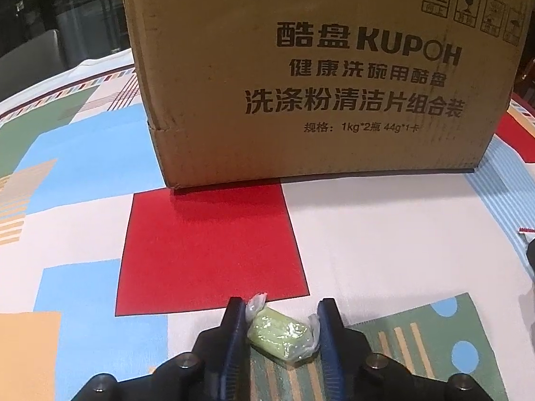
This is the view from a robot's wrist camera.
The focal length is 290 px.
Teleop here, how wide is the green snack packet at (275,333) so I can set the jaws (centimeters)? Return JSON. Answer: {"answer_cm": 1.8}
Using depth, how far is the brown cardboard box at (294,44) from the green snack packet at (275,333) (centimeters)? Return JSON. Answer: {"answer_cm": 12.6}
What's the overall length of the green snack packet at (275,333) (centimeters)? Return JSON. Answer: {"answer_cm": 2.8}
